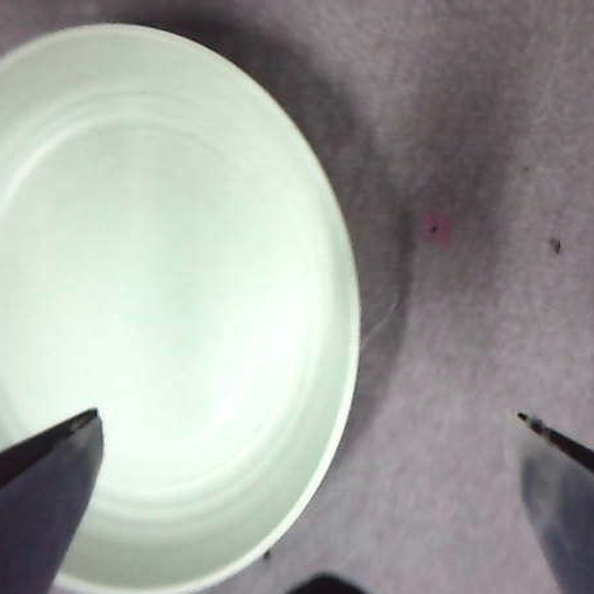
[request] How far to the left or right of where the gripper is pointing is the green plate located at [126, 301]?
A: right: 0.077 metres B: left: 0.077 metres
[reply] B
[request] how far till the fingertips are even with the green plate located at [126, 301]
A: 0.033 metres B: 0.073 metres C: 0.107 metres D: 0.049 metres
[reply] C
